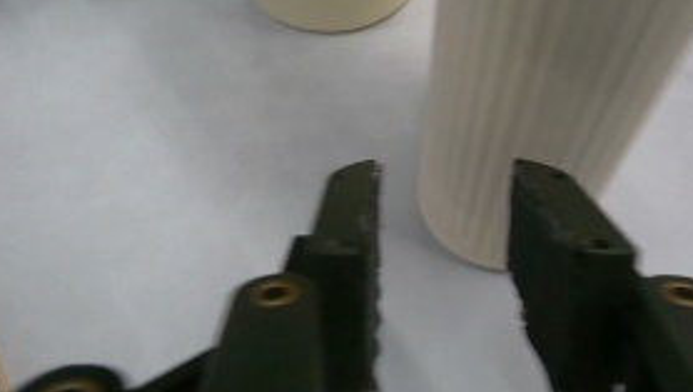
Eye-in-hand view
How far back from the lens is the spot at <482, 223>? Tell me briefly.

Around 14.8 centimetres.

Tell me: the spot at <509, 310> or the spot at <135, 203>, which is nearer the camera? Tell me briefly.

The spot at <509, 310> is nearer.

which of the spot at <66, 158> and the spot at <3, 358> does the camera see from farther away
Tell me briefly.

The spot at <66, 158>.

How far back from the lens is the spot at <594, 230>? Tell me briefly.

About 7.5 centimetres from the camera.

